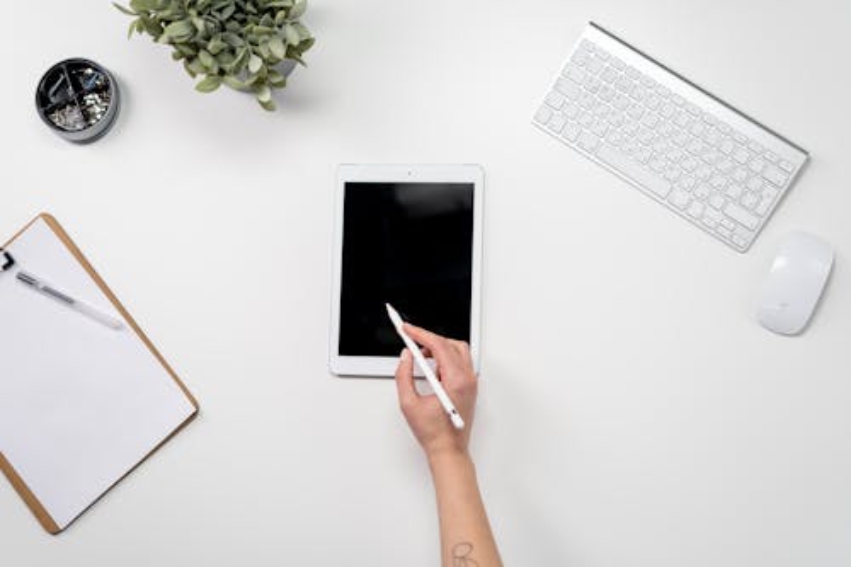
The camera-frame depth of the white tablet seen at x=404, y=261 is 1271 mm.
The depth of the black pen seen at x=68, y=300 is 1294 mm.
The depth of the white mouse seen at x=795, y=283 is 1231 mm.
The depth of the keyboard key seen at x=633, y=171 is 1272 mm.
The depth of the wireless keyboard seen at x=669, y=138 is 1275 mm.
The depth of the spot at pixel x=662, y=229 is 1267 mm.
